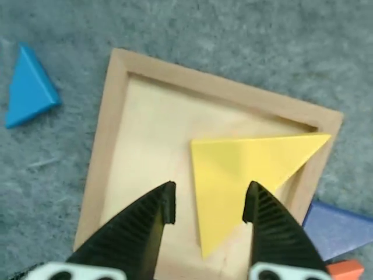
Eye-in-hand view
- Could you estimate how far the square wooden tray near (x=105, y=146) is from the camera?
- roughly 14.9 cm
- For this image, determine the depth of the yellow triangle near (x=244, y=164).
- roughly 14.0 cm
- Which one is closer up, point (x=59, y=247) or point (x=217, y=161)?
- point (x=217, y=161)
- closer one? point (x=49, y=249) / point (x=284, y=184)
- point (x=284, y=184)
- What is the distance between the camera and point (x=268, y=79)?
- roughly 13.9 cm
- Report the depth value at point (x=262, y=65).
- roughly 13.8 cm
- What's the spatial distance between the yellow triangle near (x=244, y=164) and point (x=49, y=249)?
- roughly 13.7 cm
